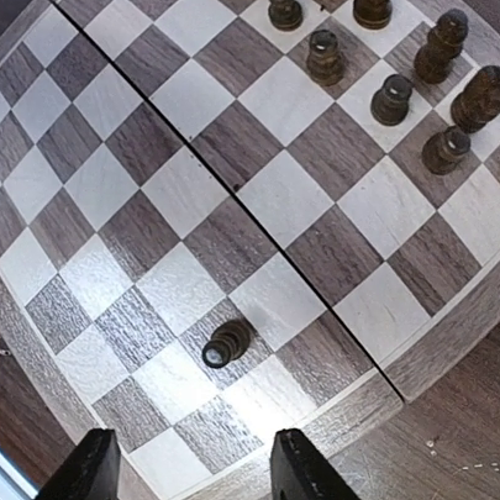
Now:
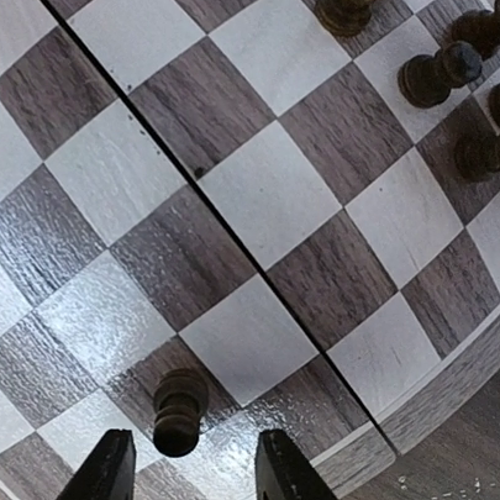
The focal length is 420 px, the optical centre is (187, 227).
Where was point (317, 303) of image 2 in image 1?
[322, 271]
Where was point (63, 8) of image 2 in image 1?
[145, 89]
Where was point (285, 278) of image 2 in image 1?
[298, 254]
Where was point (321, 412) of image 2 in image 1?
[333, 357]
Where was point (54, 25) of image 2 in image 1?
[141, 101]
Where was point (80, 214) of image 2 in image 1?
[164, 219]
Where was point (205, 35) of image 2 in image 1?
[235, 99]
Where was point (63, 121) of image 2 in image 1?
[151, 161]
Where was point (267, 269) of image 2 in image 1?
[285, 249]
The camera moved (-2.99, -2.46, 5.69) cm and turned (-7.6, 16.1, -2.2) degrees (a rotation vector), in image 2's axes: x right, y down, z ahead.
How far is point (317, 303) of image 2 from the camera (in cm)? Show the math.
Match in image 1: (322, 271)
Lens distortion: too large to triangulate
Depth: about 11.2 cm
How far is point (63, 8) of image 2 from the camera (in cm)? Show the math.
Match in image 1: (145, 89)
Lens distortion: too large to triangulate
Depth: about 10.9 cm
